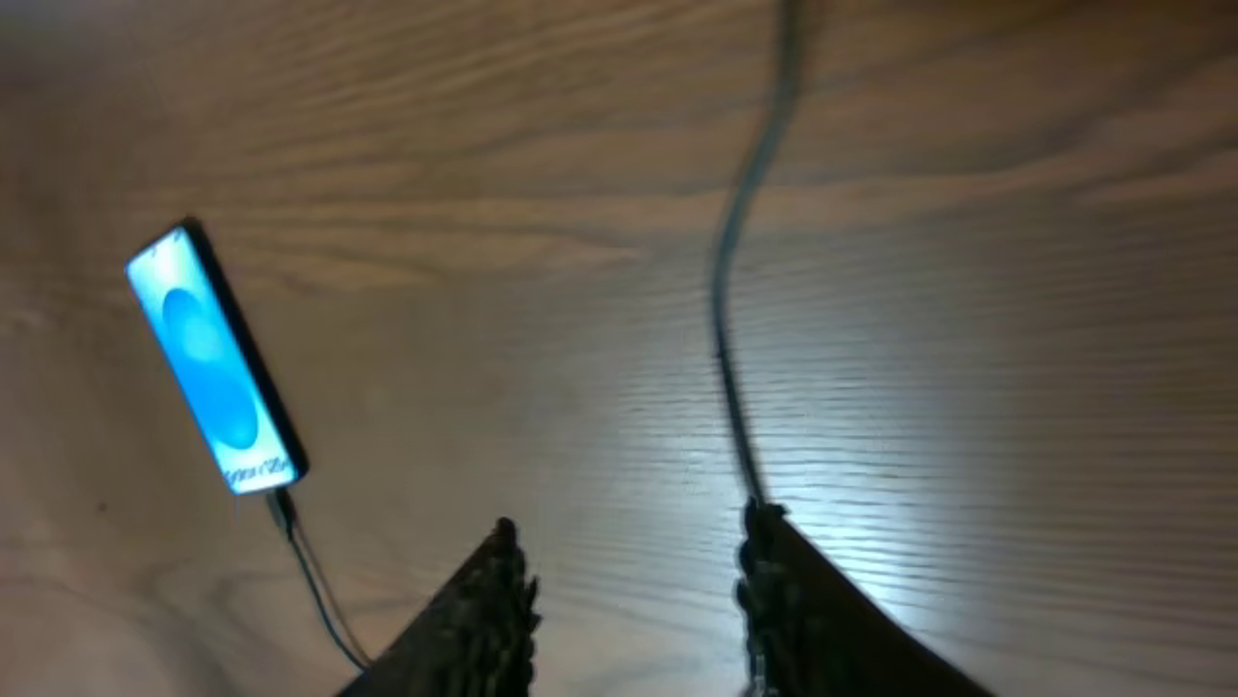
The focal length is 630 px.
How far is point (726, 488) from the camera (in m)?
0.26
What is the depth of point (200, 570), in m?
0.45
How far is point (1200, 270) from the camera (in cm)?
17.9
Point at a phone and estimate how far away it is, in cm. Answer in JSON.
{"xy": [175, 272], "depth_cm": 35.4}
